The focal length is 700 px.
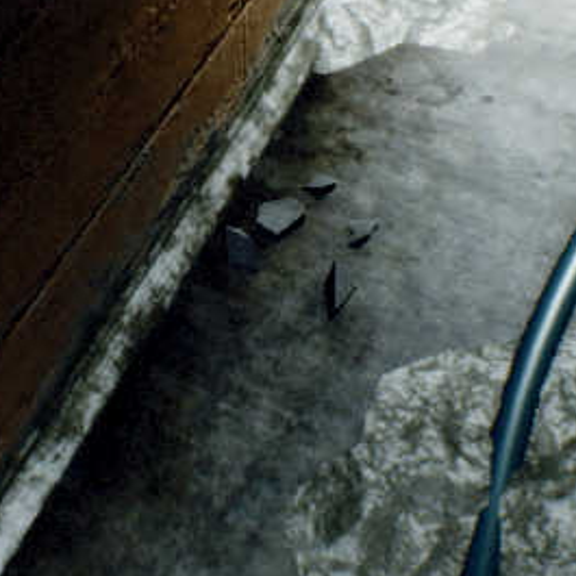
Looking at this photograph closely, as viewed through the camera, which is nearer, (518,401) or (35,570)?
(35,570)

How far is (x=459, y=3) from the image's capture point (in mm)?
2857

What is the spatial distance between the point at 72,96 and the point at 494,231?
1.55m

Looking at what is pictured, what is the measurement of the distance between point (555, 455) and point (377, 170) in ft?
3.44

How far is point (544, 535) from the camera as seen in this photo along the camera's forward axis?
195 cm

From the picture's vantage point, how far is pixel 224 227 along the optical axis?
8.00 ft

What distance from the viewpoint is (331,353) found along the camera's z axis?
2252mm

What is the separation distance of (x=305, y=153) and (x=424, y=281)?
0.63m

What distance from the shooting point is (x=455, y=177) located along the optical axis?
2.55 meters

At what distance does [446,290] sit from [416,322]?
0.15 metres

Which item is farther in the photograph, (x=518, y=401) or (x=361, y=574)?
(x=518, y=401)

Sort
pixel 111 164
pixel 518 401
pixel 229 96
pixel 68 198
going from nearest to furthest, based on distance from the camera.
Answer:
pixel 68 198 < pixel 111 164 < pixel 518 401 < pixel 229 96

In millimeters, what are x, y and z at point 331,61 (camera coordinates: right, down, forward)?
(157, -902, 2753)

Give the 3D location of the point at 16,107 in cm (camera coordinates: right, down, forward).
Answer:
(-52, -35, 124)

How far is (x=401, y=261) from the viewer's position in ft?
7.88

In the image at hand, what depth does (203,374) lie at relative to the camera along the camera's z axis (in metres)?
2.20

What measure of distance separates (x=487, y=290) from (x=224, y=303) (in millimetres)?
829

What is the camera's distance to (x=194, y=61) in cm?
191

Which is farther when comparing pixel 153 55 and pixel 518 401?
pixel 518 401

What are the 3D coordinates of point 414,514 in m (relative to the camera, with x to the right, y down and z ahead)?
(0.30, 0.58, 1.99)

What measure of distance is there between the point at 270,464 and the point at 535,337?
0.85 metres

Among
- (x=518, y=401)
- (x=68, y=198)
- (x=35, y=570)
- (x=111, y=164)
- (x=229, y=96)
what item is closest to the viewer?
(x=68, y=198)

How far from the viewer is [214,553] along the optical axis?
199 centimetres
